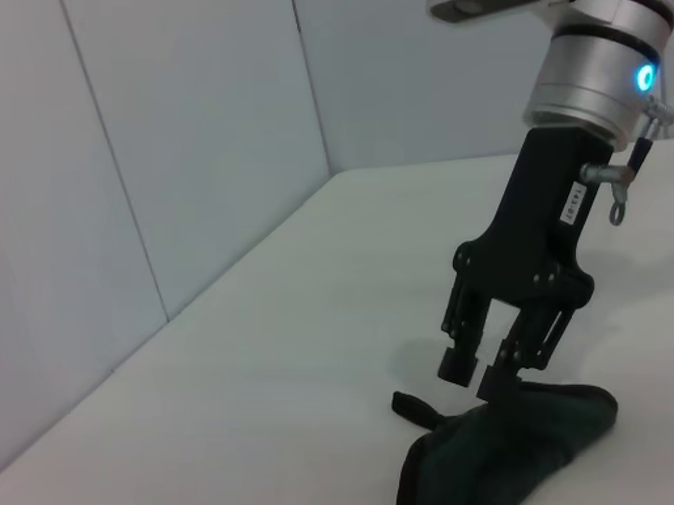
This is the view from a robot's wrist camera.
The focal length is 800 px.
### How far away from the viewer does the rag at pixel (504,457) sit in cm? Roughly is fine.
about 42 cm

### How far off is the surface at (250,204) from whoever took this picture in cm? Roughly is fine.
about 85 cm

### Which sits further from the lens, the surface at (156,35) or the surface at (371,344)?
the surface at (156,35)

### Compute the norm of the vector from the surface at (122,247) to the rag at pixel (504,457). (in cm) Roughly is fine.
about 38 cm

